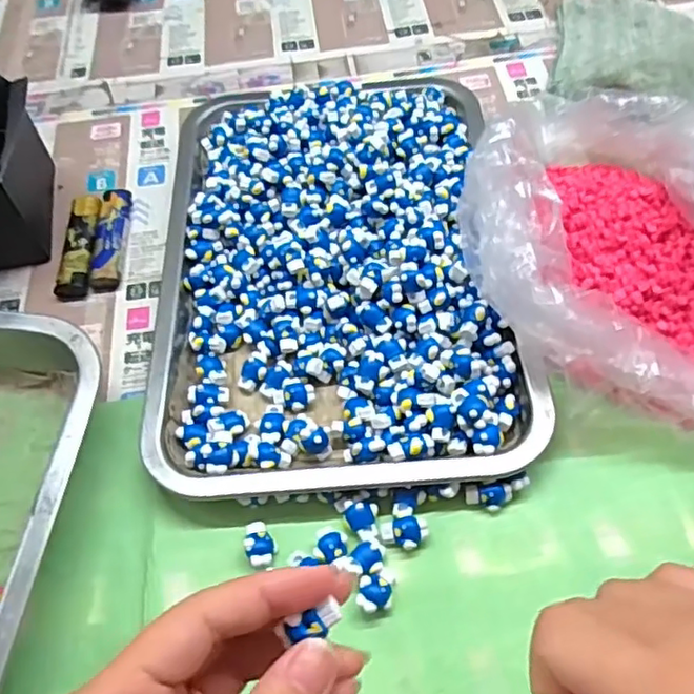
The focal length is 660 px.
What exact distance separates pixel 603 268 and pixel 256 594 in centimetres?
26.8

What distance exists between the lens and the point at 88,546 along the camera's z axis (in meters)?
0.33

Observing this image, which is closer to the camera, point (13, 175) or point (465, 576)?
point (465, 576)

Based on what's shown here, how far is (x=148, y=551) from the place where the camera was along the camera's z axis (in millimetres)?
329

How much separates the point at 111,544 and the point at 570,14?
51.7 cm

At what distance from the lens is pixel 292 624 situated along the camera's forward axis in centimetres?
21.0

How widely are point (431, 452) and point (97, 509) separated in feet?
0.57

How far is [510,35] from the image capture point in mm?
538

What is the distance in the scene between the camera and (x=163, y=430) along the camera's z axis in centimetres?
34.4

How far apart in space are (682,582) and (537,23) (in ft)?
1.56

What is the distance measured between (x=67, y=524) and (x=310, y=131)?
0.923 ft

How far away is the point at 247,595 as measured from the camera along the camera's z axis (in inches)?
7.89

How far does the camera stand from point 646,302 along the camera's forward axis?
0.36 metres

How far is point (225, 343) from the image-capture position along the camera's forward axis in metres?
0.38

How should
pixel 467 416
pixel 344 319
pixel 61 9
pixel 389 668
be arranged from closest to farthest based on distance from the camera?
pixel 389 668, pixel 467 416, pixel 344 319, pixel 61 9

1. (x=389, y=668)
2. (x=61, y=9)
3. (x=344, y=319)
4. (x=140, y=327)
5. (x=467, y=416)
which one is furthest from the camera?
(x=61, y=9)

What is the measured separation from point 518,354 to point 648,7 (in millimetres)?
341

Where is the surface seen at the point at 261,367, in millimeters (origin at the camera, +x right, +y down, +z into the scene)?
(-48, 11, 367)

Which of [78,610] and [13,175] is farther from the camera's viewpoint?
[13,175]

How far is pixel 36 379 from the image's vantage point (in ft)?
1.24

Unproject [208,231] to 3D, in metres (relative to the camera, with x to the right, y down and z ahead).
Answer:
(-0.086, -0.072, 0.409)

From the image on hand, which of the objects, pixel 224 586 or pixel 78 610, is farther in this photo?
pixel 78 610

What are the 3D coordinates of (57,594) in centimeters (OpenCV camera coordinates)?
(-13.9, 11.9, 31.6)
